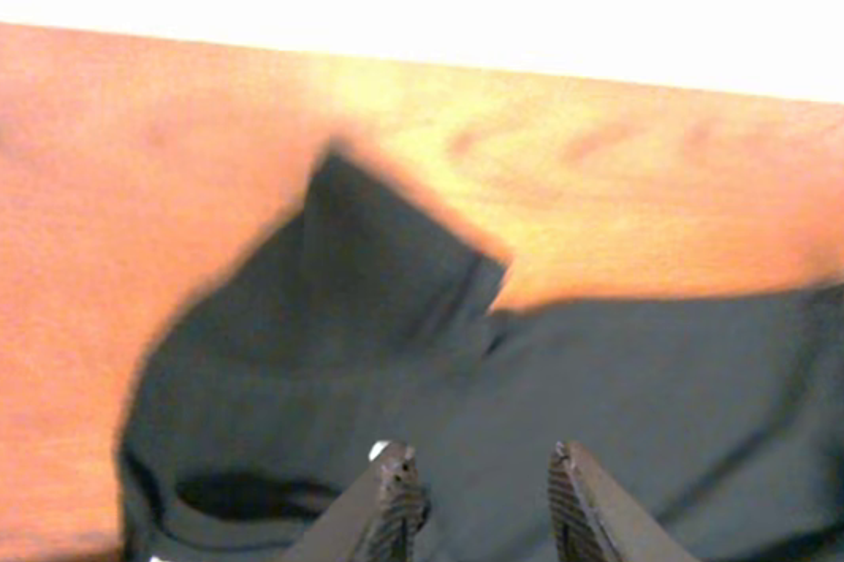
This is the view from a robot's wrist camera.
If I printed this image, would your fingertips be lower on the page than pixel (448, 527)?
No.
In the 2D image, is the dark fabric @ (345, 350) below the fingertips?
No.
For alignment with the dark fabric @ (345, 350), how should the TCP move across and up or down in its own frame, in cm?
8.4 centimetres to the left and 9.9 centimetres down.
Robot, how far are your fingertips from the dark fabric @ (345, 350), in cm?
23.0 centimetres.
